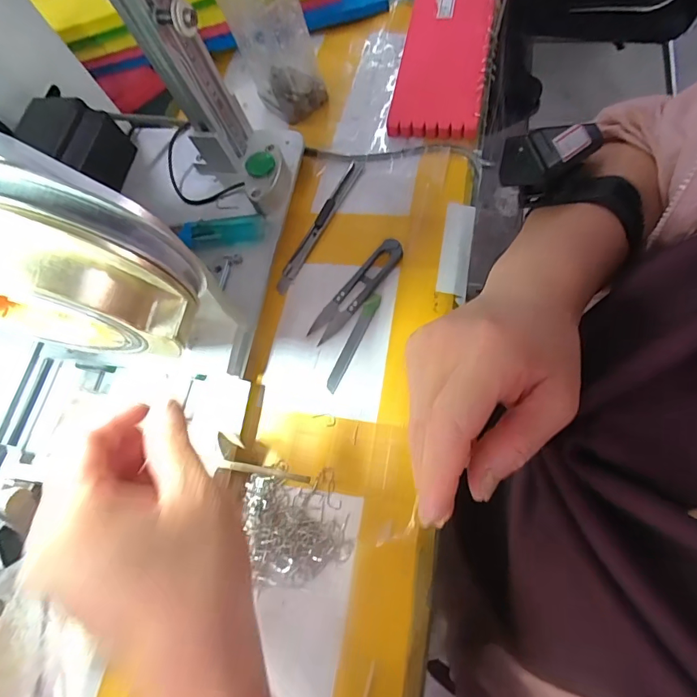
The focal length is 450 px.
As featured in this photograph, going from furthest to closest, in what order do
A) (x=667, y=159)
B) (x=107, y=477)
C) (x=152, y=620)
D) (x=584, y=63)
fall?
(x=584, y=63)
(x=667, y=159)
(x=107, y=477)
(x=152, y=620)

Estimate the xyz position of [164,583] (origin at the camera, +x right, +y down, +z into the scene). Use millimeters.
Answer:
(-62, 79, 163)

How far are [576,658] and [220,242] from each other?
348 mm

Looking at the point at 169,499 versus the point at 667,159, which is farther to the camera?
the point at 667,159

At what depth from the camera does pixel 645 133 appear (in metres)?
0.269

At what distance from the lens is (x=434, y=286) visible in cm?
34.4

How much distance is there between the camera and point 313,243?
0.379m

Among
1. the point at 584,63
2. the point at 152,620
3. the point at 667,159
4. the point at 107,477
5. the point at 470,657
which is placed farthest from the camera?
the point at 584,63

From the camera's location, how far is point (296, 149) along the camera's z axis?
15.66 inches

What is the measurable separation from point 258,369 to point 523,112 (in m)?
1.112

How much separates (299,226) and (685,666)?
359 millimetres

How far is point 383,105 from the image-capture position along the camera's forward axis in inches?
16.45

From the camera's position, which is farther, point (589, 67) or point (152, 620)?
point (589, 67)

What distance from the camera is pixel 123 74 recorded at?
1.568 ft

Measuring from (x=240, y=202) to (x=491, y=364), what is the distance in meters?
0.291

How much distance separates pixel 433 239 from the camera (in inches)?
14.01

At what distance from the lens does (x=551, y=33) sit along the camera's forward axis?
0.852m

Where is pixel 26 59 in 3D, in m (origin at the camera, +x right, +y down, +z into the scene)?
(-0.243, -0.221, 0.353)

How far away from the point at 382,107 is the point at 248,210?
0.167m

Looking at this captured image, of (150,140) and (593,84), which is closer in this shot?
(150,140)

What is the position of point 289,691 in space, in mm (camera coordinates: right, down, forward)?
(-33, 198, 278)

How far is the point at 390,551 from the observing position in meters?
0.283

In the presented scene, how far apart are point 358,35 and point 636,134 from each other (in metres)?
0.320
